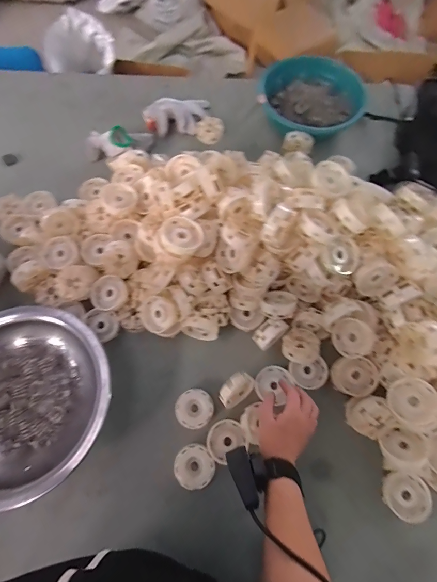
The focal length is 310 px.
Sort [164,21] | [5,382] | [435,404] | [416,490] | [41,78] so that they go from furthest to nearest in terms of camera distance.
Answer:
[164,21], [41,78], [5,382], [416,490], [435,404]

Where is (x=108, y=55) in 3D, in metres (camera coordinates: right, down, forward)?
(-0.473, -1.014, 1.339)

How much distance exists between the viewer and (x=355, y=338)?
53.2 centimetres

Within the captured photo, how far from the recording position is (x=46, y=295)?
617mm

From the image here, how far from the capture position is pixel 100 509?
0.50m

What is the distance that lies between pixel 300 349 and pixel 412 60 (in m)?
1.61

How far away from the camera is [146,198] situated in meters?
0.63

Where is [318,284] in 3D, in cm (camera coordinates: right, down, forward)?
(16.8, -1.2, 52.1)

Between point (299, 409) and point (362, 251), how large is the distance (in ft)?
0.95

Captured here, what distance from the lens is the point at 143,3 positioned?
6.358 feet

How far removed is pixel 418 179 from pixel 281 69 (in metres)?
0.44

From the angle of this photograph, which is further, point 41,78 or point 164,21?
point 164,21

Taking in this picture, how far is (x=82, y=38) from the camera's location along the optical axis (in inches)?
51.50

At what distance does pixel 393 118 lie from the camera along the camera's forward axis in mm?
815

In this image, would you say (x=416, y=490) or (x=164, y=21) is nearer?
(x=416, y=490)

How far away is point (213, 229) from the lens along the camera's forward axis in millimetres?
547

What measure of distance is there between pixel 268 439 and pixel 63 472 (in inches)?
12.43

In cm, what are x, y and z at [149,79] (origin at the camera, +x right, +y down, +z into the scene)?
(-20.3, -62.1, 90.9)

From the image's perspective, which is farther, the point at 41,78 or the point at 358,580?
the point at 41,78

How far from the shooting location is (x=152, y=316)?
0.58 metres

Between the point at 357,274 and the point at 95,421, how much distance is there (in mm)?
497

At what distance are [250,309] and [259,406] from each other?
17.7 centimetres

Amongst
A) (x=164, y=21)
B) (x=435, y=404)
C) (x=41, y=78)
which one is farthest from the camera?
(x=164, y=21)
